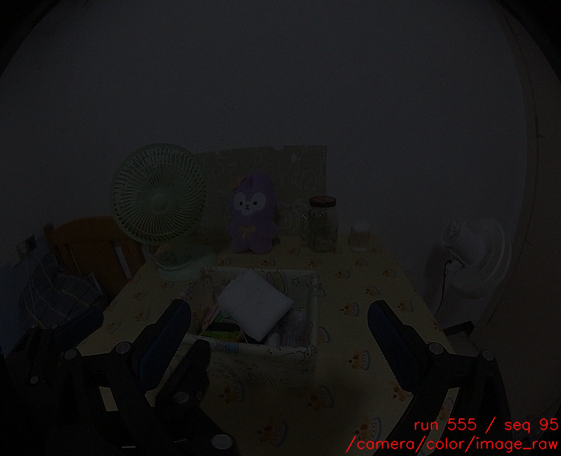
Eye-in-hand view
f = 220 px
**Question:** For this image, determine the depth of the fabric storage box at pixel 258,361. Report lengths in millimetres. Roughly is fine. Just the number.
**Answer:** 220

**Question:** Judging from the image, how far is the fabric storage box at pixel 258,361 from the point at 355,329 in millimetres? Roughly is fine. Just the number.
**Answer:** 190

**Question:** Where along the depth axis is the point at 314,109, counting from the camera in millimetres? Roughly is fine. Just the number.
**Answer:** 532

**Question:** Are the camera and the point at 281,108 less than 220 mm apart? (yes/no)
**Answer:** No

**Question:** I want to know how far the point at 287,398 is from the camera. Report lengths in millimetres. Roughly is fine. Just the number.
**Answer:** 231

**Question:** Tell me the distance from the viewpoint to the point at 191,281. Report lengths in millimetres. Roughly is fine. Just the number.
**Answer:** 321

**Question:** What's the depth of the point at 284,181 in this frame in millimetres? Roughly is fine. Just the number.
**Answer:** 630

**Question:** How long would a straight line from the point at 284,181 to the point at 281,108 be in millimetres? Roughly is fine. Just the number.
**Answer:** 224

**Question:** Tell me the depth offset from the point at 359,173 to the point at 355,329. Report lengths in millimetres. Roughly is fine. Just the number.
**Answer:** -275

